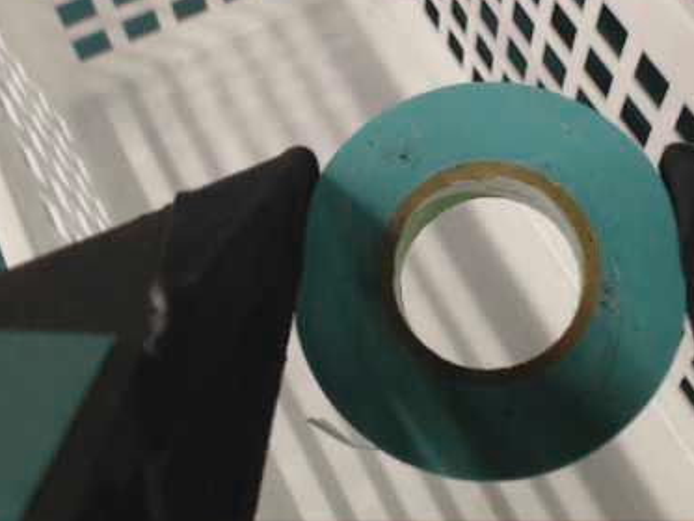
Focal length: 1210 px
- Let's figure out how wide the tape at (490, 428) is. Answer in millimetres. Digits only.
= 45
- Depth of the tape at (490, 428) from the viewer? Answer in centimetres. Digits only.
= 14
